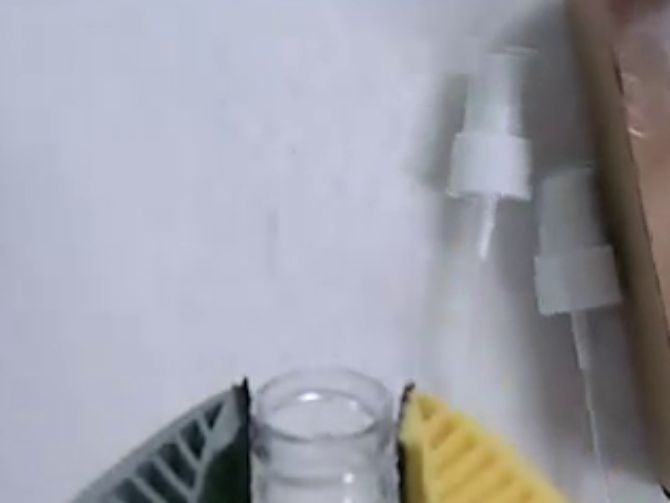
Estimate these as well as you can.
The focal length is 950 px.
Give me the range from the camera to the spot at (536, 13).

28cm

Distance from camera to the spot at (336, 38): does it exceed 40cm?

no

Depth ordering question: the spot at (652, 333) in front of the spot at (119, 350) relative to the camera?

yes

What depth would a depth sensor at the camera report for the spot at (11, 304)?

29cm

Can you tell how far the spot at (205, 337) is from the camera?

28cm

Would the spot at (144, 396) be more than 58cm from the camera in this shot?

no

